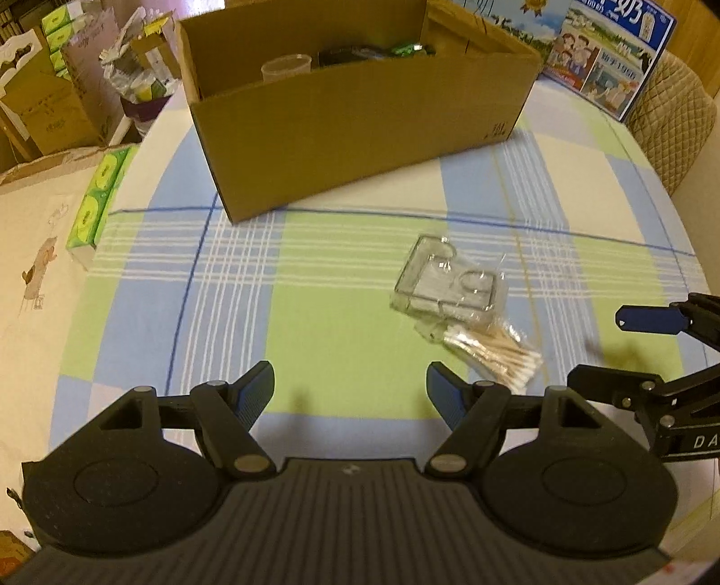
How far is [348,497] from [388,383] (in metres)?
0.176

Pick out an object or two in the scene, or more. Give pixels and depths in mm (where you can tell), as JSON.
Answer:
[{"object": "clear cup", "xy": [285, 68]}, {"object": "open cardboard box", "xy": [360, 122], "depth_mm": 237}, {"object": "packet", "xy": [463, 311], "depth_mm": 243}, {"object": "black carton", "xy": [342, 56], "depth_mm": 329}, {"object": "padded chair", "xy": [675, 131]}, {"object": "checked tablecloth", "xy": [315, 324], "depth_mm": 242}]

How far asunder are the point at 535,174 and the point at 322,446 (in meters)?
0.354

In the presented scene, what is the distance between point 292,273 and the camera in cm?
26.1

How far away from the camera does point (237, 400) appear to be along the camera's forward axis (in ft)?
0.320

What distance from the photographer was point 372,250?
27.2 centimetres

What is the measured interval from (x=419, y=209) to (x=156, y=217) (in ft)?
0.815

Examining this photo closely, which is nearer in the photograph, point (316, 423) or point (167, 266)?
point (316, 423)

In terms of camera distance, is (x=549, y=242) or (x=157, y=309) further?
(x=549, y=242)

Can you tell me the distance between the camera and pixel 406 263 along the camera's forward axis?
0.851ft

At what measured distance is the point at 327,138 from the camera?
0.784 feet

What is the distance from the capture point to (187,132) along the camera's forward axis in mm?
332

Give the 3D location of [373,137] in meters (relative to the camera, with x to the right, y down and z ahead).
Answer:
(0.017, -0.127, 0.260)

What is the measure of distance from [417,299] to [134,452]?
214 mm

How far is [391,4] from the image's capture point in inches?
12.61

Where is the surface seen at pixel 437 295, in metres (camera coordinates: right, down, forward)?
(0.064, 0.004, 0.248)

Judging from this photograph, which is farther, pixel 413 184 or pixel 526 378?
pixel 413 184

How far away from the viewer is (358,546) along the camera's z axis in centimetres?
4.1
